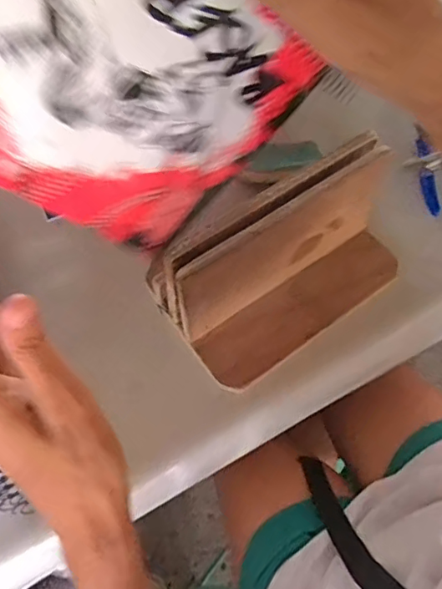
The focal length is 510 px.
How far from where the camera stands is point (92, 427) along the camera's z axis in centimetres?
25.0

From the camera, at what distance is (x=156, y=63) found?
21.8 centimetres

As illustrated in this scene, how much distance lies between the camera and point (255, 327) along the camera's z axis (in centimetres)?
43.1

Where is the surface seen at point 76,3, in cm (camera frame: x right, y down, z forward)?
(-5.7, -11.4, 18.0)

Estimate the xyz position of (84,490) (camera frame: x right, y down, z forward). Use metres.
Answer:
(-0.065, 0.089, 0.252)

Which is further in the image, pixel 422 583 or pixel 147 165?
pixel 422 583

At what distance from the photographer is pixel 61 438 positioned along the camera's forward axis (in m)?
0.243

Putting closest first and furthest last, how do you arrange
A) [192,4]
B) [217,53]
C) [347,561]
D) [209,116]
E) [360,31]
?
[360,31], [192,4], [217,53], [209,116], [347,561]

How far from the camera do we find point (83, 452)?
247 millimetres

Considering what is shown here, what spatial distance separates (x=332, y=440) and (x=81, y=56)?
21.77 inches

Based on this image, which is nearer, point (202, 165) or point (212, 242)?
point (202, 165)

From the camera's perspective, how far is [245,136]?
27.8 cm

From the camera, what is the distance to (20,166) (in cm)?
21.9

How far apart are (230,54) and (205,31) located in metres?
0.019

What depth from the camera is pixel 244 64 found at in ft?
0.796

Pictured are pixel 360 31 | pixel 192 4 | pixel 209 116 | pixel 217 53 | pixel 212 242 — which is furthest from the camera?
pixel 212 242

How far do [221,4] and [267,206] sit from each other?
0.174m

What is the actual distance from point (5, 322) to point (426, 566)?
0.355m

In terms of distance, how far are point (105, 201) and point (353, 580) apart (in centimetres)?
36.3

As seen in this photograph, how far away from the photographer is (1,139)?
20.5 cm

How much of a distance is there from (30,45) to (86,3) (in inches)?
1.10

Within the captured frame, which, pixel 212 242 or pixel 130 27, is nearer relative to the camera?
pixel 130 27

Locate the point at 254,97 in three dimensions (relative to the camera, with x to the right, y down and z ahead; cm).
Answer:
(1.8, -10.5, 26.1)
